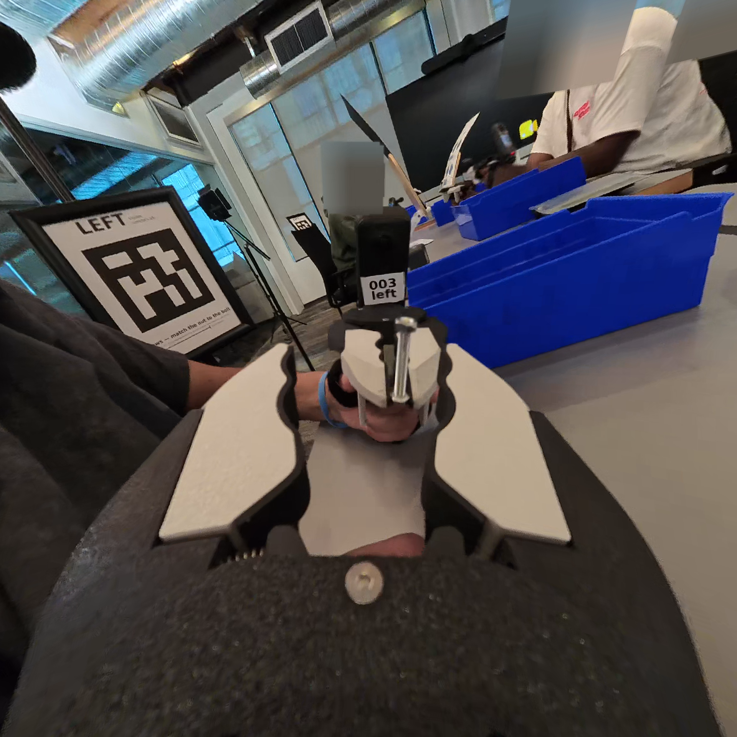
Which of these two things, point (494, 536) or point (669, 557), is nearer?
point (494, 536)

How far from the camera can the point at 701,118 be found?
903 millimetres

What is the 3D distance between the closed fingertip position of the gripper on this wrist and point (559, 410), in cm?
21.3

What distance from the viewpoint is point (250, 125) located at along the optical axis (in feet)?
14.35

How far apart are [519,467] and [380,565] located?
41 mm

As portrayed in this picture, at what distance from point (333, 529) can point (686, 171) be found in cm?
95.5

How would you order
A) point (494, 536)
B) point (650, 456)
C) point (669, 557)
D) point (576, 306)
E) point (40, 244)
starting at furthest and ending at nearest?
1. point (40, 244)
2. point (576, 306)
3. point (650, 456)
4. point (669, 557)
5. point (494, 536)

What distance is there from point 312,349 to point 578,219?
2863 millimetres

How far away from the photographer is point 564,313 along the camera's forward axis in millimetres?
319

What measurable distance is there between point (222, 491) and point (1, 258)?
17.607 ft

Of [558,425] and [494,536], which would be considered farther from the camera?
[558,425]

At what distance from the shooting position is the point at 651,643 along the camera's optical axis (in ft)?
0.15

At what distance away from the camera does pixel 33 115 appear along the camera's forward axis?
2.21 m

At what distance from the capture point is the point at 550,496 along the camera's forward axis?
0.07 metres

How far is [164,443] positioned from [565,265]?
0.34 meters

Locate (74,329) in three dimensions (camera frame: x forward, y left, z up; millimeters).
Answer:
(304, 289, 38)

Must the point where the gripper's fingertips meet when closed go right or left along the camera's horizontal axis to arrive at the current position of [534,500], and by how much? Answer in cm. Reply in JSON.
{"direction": "right", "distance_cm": 3.6}

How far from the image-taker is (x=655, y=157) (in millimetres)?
953

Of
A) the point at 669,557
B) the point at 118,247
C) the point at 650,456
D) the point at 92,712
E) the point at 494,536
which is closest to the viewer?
the point at 92,712

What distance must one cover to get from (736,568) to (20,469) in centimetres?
40.8

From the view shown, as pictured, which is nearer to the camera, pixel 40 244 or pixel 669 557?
pixel 669 557

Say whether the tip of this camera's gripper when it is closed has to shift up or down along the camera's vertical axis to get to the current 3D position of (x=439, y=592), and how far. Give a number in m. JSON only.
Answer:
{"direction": "down", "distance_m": 0.044}

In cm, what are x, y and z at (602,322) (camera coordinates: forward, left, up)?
(32.3, -24.4, 4.8)

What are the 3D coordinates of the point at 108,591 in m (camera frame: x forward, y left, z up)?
(0.051, 0.043, -0.037)

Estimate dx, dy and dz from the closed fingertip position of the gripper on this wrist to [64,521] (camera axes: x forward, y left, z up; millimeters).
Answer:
(63, 203, -112)

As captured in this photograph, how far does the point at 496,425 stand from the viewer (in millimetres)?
85

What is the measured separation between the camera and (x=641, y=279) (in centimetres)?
29.7
